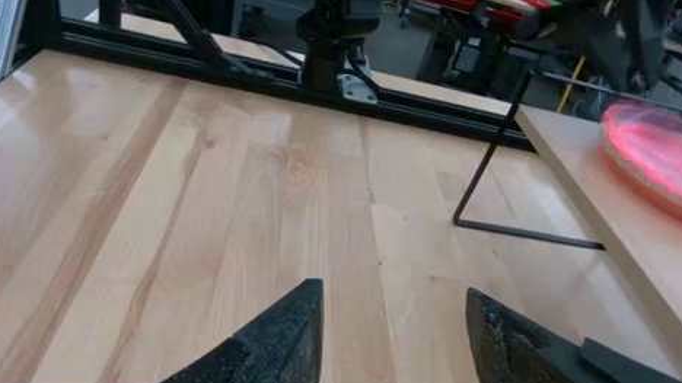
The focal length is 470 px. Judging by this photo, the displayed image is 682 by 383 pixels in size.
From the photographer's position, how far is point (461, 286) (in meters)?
0.428

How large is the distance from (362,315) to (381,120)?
0.357m

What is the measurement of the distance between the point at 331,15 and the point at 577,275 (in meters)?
0.420

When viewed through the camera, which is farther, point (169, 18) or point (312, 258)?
point (169, 18)

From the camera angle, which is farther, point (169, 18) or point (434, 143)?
point (434, 143)

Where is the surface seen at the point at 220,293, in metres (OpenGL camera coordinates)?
(-0.091, -0.078, -0.352)

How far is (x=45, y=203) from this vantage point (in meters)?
0.383

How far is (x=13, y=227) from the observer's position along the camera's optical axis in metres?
0.355

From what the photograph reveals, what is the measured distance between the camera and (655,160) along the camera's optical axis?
36.2cm

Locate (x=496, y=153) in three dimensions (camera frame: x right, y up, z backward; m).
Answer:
(0.223, 0.054, -0.674)

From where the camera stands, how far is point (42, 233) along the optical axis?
357 mm

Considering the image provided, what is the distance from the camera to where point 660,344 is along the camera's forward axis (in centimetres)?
43.0

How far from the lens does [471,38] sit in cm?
268.7

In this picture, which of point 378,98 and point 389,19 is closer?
point 378,98

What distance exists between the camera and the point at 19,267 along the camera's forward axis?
32.8 centimetres

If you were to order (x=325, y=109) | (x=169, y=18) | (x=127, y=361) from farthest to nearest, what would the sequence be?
(x=325, y=109) > (x=169, y=18) > (x=127, y=361)

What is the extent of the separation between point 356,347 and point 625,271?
7.33 inches

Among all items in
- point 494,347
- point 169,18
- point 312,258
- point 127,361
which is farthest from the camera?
point 169,18

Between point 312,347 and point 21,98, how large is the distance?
0.537 m

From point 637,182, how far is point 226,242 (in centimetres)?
32.2

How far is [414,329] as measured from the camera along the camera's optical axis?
370 mm

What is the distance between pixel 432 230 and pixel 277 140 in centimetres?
20.7

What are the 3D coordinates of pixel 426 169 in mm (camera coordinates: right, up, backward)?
(106, 27, -584)
